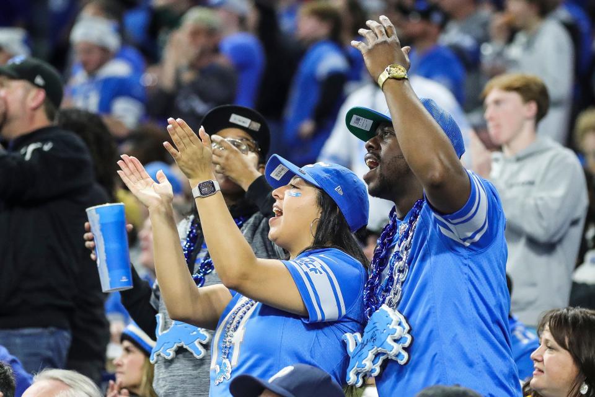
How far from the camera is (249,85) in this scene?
67.6ft

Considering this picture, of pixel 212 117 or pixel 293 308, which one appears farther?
pixel 212 117

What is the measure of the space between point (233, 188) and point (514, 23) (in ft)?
32.6

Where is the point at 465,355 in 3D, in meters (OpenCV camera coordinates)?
(0.57, 0.54, 6.68)

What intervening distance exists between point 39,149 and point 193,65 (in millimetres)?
8451

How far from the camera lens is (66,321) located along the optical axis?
11391 millimetres

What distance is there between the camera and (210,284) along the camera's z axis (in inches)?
347

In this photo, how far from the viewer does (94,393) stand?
28.9ft

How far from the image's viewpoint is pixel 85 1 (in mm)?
26141

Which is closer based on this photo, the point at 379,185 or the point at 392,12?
the point at 379,185

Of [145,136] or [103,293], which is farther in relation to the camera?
[145,136]

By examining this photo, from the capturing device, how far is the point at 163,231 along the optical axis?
7801 mm

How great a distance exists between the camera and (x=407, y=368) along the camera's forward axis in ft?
22.6

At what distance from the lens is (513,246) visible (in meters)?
11.9

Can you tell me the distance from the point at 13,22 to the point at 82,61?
7.09m

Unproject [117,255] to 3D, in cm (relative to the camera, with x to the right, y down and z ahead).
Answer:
(-79, 25, 865)

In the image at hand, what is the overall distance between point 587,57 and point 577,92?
1.18ft

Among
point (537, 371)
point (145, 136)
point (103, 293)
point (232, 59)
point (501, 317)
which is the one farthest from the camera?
point (232, 59)

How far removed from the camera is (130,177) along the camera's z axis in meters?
8.21

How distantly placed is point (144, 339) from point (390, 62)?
463 cm

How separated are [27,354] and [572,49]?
329 inches

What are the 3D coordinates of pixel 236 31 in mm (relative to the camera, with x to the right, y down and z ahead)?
(-684, -1871, 21969)

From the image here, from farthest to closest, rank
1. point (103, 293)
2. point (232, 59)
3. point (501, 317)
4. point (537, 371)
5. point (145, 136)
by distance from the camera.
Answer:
point (232, 59), point (145, 136), point (103, 293), point (537, 371), point (501, 317)
